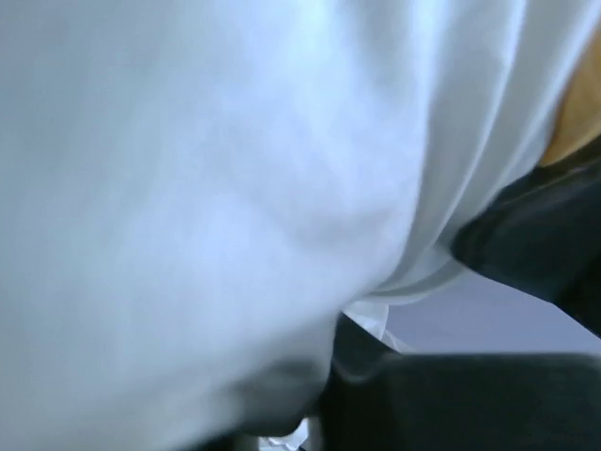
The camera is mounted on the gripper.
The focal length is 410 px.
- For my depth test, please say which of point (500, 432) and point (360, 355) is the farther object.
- Point (360, 355) is further away.
